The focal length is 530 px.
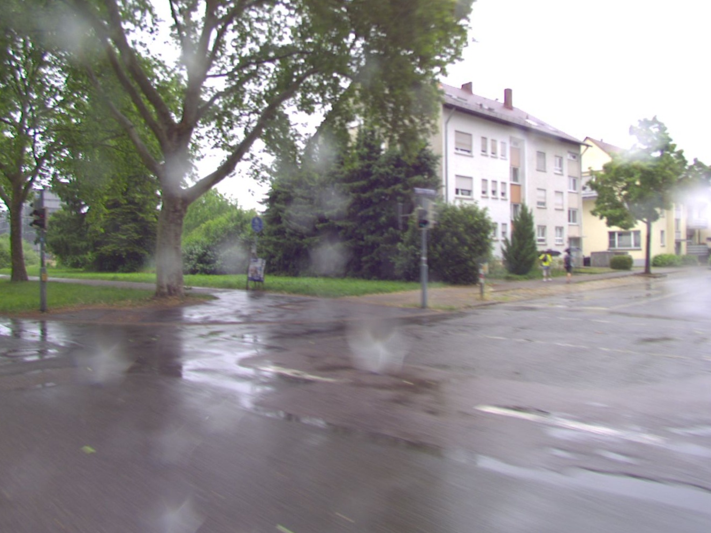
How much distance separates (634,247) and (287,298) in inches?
1762

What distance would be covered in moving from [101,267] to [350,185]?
1249 inches

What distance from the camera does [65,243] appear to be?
48.1 metres

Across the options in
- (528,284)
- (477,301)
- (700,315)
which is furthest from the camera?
(528,284)

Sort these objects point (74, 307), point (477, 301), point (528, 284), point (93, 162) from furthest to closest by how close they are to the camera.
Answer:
1. point (93, 162)
2. point (528, 284)
3. point (477, 301)
4. point (74, 307)

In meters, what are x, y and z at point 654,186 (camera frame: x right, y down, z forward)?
(17.58, -4.58, 32.39)

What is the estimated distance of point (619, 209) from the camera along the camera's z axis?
111 feet

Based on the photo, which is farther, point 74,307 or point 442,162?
point 442,162

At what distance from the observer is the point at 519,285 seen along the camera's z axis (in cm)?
2695

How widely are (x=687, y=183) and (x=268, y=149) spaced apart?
25667mm

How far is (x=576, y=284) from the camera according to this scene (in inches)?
1121

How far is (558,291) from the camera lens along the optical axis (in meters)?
23.8

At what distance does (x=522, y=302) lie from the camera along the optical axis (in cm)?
1840

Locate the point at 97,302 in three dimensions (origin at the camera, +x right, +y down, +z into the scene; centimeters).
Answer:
(-814, 110, 1650)

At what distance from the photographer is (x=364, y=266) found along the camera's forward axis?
29.6 metres

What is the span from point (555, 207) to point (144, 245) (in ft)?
116

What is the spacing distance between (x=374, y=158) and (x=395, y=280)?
7068 millimetres

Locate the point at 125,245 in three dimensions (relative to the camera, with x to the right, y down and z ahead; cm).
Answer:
(-2027, -179, 4603)

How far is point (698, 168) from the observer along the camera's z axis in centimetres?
3426

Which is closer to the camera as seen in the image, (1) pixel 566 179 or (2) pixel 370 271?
(2) pixel 370 271

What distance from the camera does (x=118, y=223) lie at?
151 feet

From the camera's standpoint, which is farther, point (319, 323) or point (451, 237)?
point (451, 237)

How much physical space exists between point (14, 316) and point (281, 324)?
7.49 m
